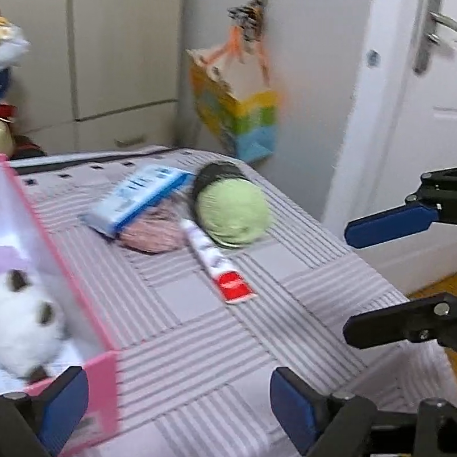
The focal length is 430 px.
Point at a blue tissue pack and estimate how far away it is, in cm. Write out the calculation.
Pixel: (136, 195)
Endpoints: (92, 228), (174, 167)
Span in pixels = √((174 - 92)² + (228 - 167)²) = 102 px
Real span ≈ 12.2 cm
Depth = focal length × real span / span in pixels = 430 × 12.2 / 102 = 51.4 cm
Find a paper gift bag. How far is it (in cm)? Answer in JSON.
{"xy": [236, 107], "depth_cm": 85.1}
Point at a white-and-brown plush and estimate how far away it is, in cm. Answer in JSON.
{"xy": [20, 318], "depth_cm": 31.5}
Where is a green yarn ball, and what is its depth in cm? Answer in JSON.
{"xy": [233, 207], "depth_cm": 45.9}
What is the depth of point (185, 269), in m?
0.468
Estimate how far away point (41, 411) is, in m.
0.110
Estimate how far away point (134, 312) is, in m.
0.417
